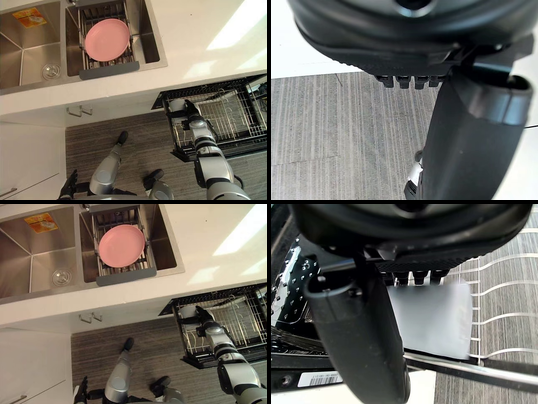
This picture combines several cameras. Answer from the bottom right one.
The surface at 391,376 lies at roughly 7 cm from the camera.
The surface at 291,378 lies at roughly 14 cm from the camera.
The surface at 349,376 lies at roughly 6 cm from the camera.
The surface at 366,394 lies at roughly 7 cm from the camera.
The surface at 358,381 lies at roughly 6 cm from the camera.
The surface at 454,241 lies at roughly 5 cm from the camera.
